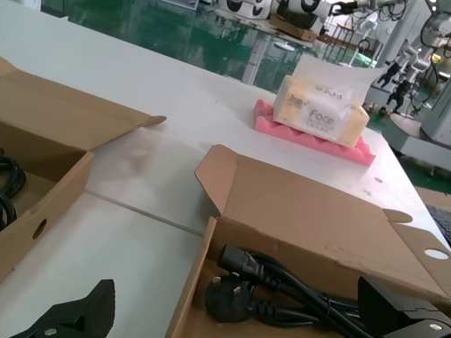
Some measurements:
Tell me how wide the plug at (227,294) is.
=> 3.6 cm
